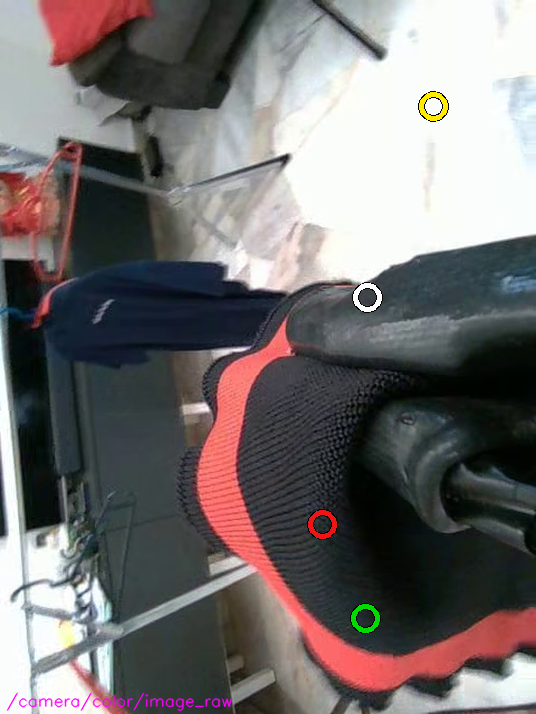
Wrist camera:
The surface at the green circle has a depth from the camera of 6.9 centimeters.
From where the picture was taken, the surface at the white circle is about 6.4 centimeters away.
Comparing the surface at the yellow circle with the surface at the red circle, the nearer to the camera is the surface at the red circle.
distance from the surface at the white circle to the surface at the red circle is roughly 3.3 centimeters
